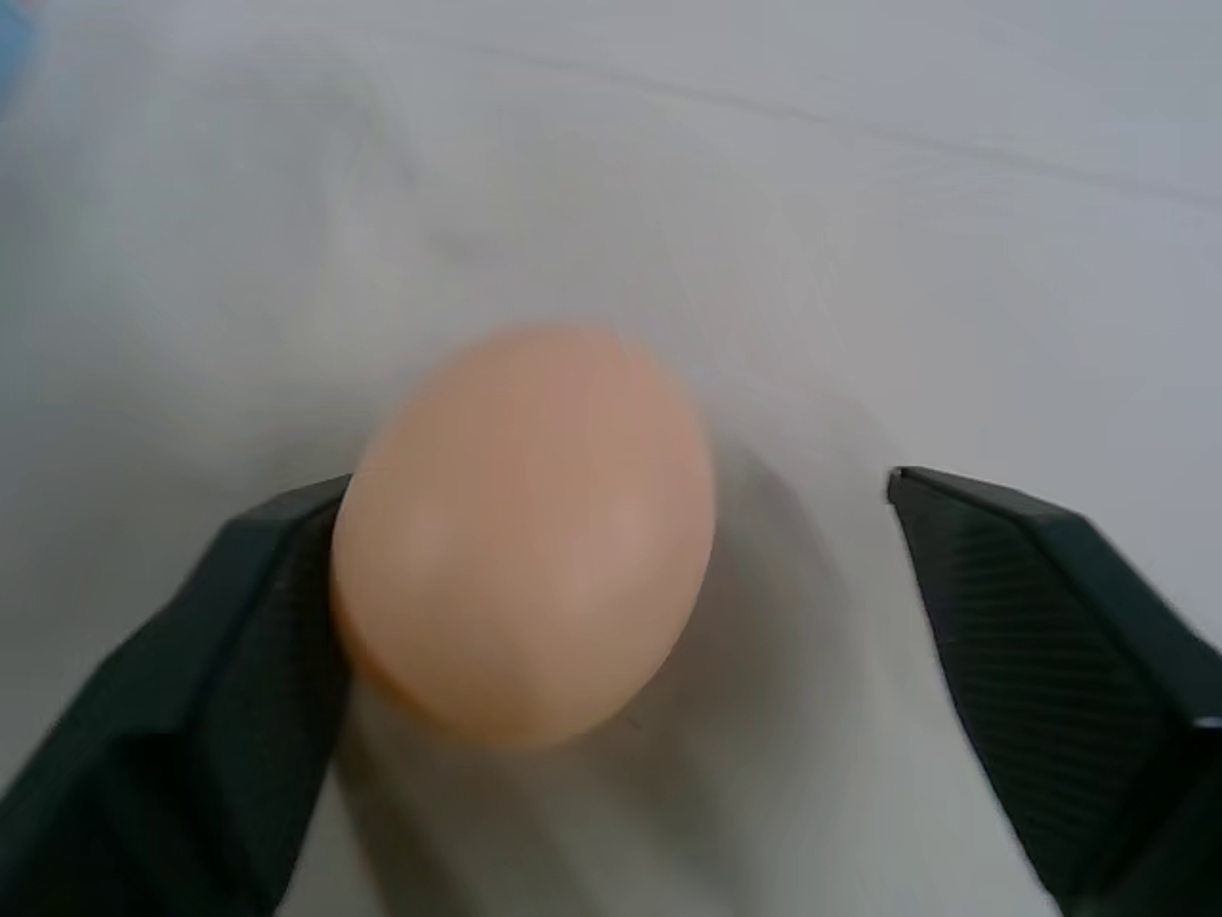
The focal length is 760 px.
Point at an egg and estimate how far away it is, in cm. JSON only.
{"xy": [526, 554], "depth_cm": 7.2}
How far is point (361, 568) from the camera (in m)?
0.074
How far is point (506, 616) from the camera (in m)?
0.070
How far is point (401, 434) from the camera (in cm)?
8.2
